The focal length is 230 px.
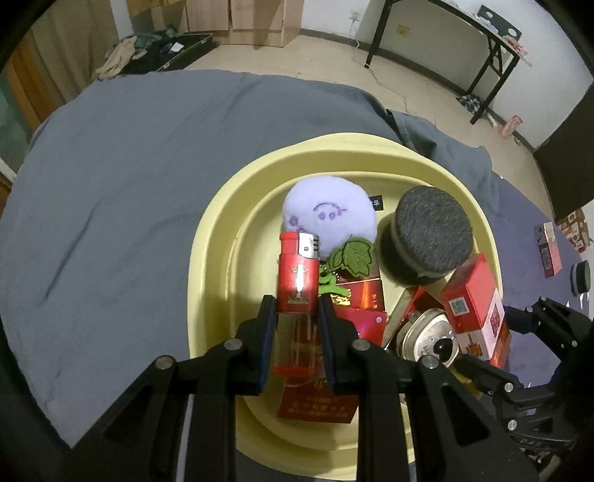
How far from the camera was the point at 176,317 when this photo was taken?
0.476 feet

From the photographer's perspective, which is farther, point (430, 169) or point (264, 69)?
point (264, 69)

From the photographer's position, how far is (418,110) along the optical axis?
949mm

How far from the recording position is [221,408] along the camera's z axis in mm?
49

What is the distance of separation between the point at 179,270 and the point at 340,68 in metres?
1.369

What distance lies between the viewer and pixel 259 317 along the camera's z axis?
0.098 metres

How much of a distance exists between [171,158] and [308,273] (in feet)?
0.567

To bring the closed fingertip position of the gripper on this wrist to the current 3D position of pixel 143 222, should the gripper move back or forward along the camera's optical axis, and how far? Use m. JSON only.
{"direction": "forward", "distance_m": 0.032}

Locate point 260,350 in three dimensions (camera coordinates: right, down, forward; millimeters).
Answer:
(-13, 40, 77)

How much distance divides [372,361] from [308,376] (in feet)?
0.179

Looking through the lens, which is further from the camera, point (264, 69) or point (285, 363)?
point (264, 69)

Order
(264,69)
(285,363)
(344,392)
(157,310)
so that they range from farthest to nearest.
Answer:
(264,69), (157,310), (285,363), (344,392)

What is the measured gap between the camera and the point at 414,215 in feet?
0.473

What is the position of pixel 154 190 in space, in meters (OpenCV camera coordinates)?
(-0.127, -0.048, 0.173)

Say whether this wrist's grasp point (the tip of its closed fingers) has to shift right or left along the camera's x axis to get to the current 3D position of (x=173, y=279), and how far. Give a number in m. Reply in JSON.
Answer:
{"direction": "left", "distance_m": 0.092}

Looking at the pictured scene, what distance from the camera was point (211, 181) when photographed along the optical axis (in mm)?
187

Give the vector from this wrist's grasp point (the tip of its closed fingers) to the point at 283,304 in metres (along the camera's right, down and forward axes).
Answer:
(-0.006, -0.004, -0.016)

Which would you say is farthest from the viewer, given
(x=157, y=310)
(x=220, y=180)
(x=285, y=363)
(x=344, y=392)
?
(x=220, y=180)

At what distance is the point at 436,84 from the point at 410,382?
1907 mm

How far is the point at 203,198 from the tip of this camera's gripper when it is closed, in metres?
0.118

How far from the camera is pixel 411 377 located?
0.208 feet

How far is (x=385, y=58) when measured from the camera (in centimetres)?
114.5

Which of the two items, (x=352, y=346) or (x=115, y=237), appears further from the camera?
(x=115, y=237)

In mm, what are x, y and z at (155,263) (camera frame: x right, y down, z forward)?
(-110, 15, 155)

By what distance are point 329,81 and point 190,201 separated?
1.130 meters

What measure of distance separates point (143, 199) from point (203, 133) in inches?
3.57

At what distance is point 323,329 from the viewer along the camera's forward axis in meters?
0.095
